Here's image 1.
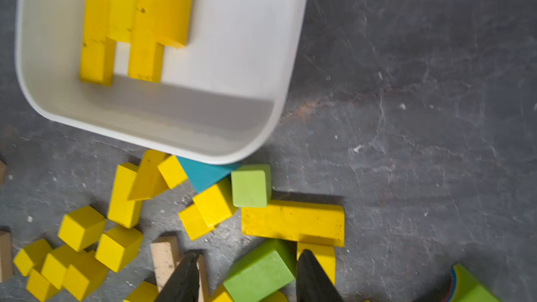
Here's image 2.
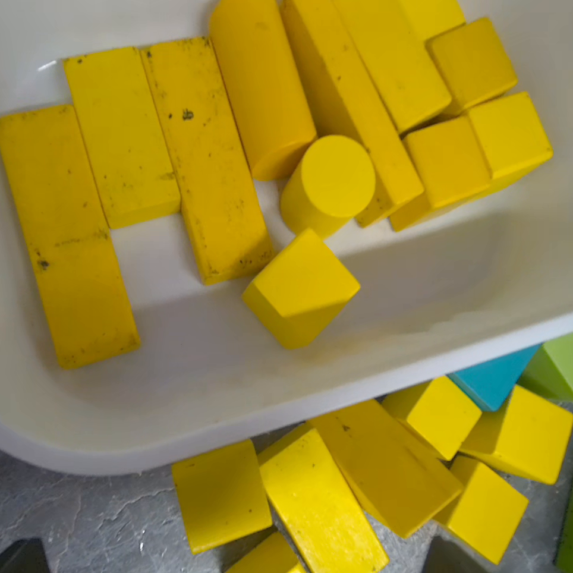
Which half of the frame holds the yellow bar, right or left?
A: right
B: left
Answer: B
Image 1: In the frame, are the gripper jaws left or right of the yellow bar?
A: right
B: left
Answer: A
